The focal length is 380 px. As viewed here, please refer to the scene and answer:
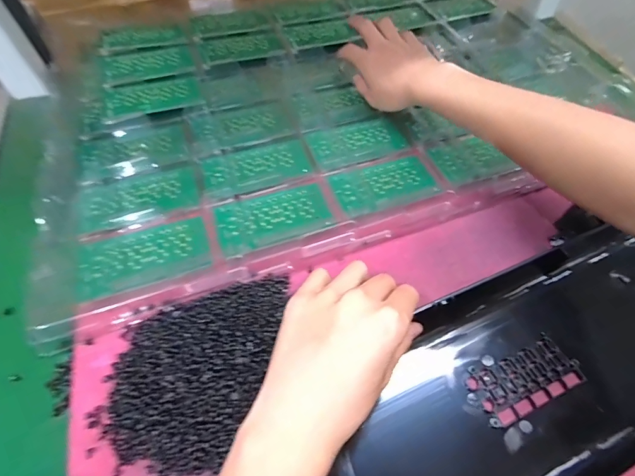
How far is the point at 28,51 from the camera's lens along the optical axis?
0.449 m

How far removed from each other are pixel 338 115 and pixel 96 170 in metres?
0.265

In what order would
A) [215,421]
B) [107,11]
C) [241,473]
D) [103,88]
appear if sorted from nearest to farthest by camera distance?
[241,473], [215,421], [103,88], [107,11]

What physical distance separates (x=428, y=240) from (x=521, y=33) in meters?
0.396

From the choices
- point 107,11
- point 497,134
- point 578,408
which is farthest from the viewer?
point 107,11

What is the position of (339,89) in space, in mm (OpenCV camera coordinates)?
(29, -190, 467)

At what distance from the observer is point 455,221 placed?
362 millimetres

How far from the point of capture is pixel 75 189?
38.0 cm

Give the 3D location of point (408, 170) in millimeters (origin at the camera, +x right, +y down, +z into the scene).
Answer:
(98, -73, 391)

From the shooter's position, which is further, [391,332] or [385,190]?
[385,190]

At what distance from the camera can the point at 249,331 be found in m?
0.297

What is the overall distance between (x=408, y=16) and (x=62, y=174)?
49.5cm

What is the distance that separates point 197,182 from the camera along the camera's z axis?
386mm

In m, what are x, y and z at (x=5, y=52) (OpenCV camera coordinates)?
(-0.341, -0.205, 0.425)

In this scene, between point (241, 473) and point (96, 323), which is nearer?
point (241, 473)

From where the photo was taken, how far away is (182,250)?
345mm

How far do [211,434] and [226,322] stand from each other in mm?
74

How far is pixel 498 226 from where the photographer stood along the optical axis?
36.0 centimetres

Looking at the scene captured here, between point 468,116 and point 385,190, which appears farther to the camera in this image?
point 385,190

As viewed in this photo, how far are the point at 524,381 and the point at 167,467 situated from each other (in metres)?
0.261

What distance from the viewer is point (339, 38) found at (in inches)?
20.47

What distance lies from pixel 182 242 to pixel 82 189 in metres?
0.124

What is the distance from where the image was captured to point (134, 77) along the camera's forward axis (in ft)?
1.513
